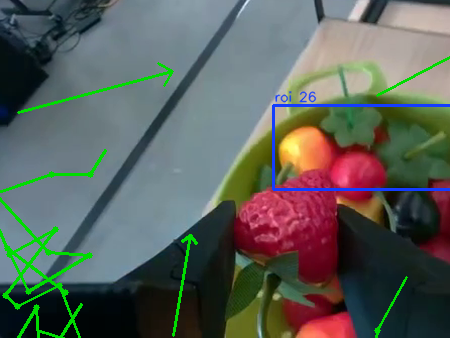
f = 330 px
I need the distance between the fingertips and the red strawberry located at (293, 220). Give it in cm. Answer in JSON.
{"value_cm": 2.0}

